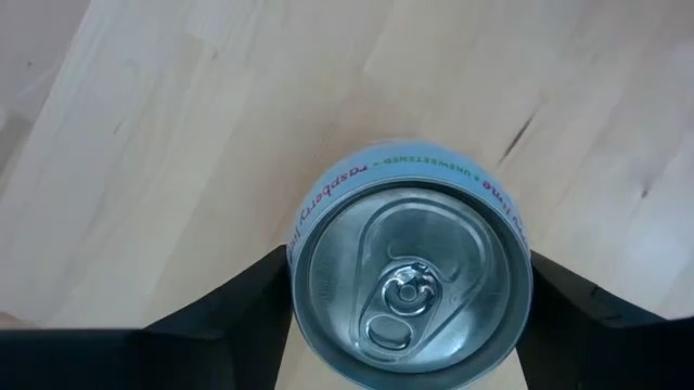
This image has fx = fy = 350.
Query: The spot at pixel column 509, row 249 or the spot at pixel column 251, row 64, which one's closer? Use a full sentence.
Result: From the camera's viewpoint, the closer of the spot at pixel column 251, row 64 and the spot at pixel column 509, row 249 is the spot at pixel column 509, row 249.
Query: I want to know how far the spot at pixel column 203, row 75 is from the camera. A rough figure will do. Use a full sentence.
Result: The spot at pixel column 203, row 75 has a depth from the camera of 184 millimetres.
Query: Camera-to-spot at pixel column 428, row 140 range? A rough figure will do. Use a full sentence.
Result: The depth at the spot at pixel column 428, row 140 is 196 millimetres.
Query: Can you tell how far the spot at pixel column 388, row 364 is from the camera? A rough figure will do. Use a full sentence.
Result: The depth of the spot at pixel column 388, row 364 is 85 millimetres.
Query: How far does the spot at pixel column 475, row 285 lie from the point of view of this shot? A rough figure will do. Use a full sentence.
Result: Relative to the camera, the spot at pixel column 475, row 285 sits at a depth of 82 millimetres.
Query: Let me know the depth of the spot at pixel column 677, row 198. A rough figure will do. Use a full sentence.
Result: From where the picture was taken, the spot at pixel column 677, row 198 is about 210 millimetres away.
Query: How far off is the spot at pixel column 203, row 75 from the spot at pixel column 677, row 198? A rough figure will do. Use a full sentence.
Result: The distance separating the spot at pixel column 677, row 198 and the spot at pixel column 203, row 75 is roughly 284 millimetres.
